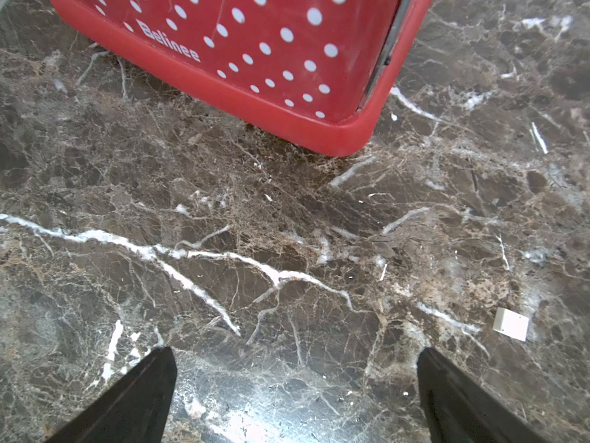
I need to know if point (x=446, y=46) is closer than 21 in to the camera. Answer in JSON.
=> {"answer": true}
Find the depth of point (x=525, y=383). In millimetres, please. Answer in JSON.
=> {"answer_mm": 178}
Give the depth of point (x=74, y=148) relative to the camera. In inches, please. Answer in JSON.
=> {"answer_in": 8}
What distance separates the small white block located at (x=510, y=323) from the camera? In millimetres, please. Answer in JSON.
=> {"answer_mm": 176}
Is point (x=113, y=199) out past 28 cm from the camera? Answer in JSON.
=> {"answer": false}
